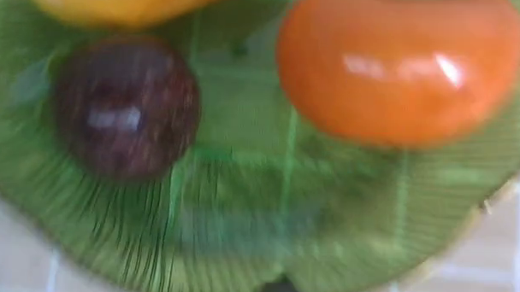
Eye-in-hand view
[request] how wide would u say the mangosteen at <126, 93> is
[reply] 5.9 centimeters wide.
